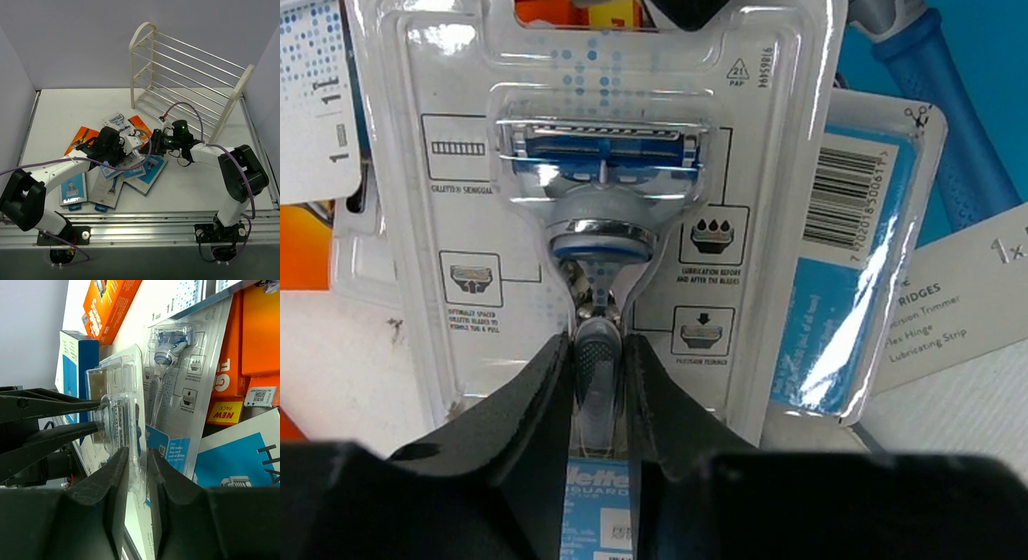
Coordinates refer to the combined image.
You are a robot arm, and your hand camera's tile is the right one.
Query: I need the actual distance from the spot at pixel (790, 18) to the spot at pixel (948, 124), not the on-screen one. I need it in centimeters. Digits only.
Result: 8.0
Query: Camera-to-spot at pixel (948, 124) range? I need it in centimeters. Digits only.
Result: 16.6
Query: depth check: the spot at pixel (369, 93) vs the spot at pixel (878, 224), which is farther
Result: spot at pixel (878, 224)
Query: How far back from the lens is the spot at pixel (398, 178)? I need it in centimeters. Digits only.
Result: 12.6
